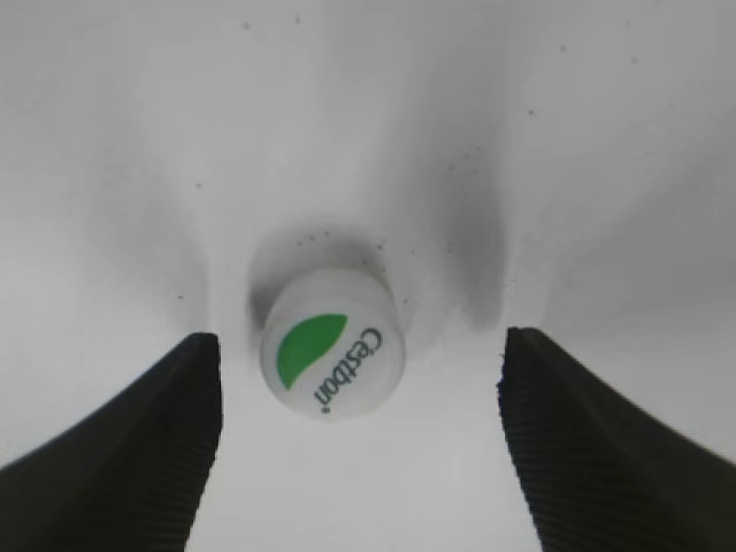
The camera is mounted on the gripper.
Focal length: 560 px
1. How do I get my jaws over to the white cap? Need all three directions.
0.006 m left, 0.010 m up, 0.002 m back
